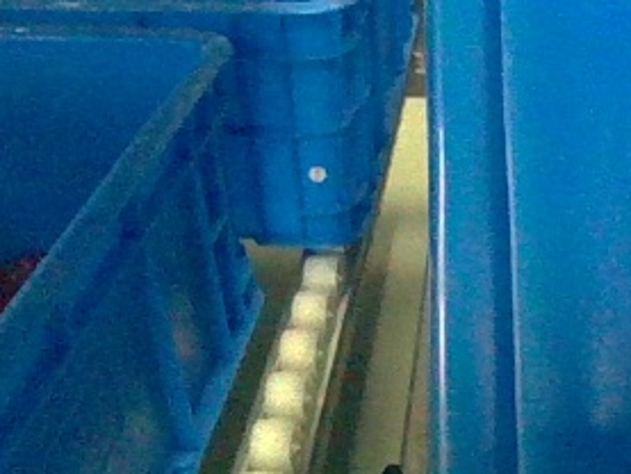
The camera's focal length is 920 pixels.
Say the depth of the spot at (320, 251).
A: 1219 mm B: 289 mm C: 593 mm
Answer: C
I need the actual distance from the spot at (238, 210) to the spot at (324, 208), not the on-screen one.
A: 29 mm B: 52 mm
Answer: B
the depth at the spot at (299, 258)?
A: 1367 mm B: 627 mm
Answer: B
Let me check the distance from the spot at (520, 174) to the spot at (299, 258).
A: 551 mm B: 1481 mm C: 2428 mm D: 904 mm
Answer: A
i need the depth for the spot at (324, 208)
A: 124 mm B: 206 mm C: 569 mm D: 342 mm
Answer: C
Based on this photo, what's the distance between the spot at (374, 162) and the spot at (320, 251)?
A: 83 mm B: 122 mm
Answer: A
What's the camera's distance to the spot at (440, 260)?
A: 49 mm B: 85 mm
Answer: B
